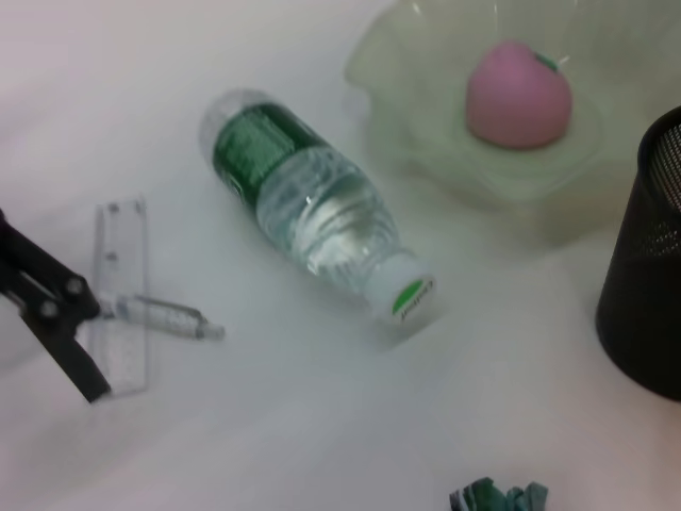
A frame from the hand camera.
From the viewpoint of this photo, the ruler at (122,293) is 14.1 inches away.
Seen from the camera, the surface at (640,88) lies at a depth of 16.0 inches.
The depth of the surface at (288,67) is 19.7 inches.
Comparing the surface at (215,261) with the surface at (213,447), the nearer to the camera is the surface at (213,447).
Comparing the surface at (222,187) with the surface at (161,485), the object at greater depth is the surface at (222,187).
